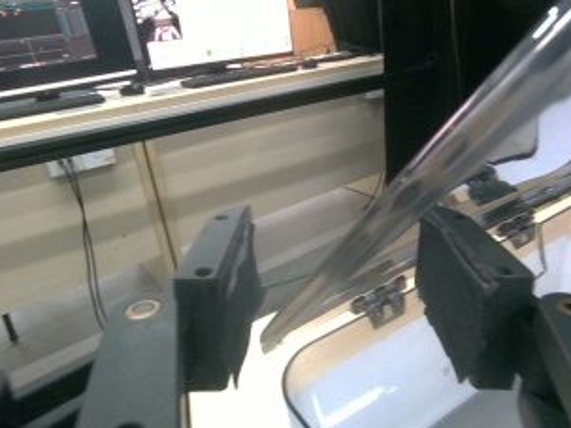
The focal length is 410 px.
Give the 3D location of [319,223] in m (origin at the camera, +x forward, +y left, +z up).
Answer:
(1.977, -0.165, -0.045)

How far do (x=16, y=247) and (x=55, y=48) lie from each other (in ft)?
2.19

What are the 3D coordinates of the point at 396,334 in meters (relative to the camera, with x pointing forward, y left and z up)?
(0.187, -0.051, -0.056)

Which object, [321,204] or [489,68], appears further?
[321,204]

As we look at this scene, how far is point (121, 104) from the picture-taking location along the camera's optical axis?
120.6 centimetres

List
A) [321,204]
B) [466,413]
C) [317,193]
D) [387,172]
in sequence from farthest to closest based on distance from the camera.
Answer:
1. [321,204]
2. [317,193]
3. [387,172]
4. [466,413]

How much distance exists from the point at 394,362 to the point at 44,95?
1521 millimetres

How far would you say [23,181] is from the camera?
1.08 metres

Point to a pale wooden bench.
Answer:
(114, 108)

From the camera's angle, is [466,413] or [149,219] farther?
[149,219]

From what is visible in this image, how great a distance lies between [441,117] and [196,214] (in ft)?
2.86

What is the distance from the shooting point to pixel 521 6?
113.5 centimetres

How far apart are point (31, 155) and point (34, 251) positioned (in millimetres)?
478

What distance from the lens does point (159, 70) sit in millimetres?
1500

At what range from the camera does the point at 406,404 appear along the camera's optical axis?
0.21 m

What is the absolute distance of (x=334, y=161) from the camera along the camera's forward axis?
164.9cm

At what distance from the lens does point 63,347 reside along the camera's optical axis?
1376 mm

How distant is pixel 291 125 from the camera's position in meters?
1.49
